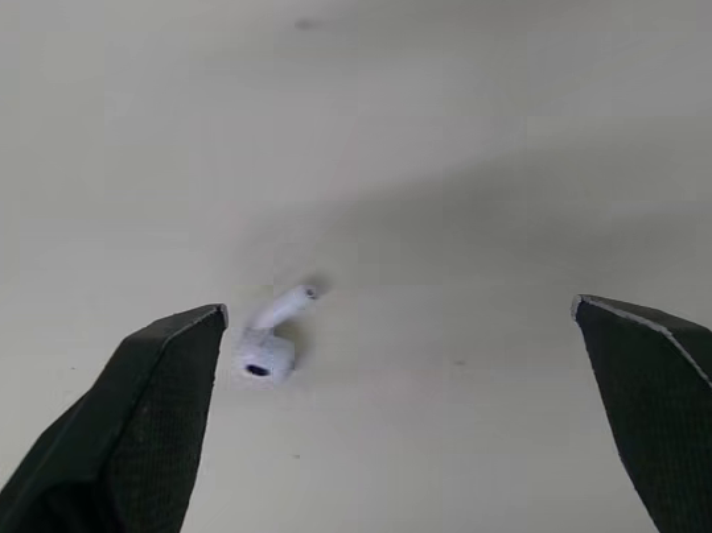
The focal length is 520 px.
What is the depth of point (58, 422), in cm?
6.2
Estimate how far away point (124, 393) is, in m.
0.065
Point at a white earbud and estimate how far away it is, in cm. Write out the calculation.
Position in the image: (266, 356)
Endpoints: (258, 377), (287, 294)
Size in pixels = sqrt((287 - 258)^2 + (377 - 294)^2) = 88 px
True size: about 2.6 cm
Depth = focal length * true size / size in pixels = 520 * 2.6 / 88 = 15.4 cm
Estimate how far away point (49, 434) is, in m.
0.061
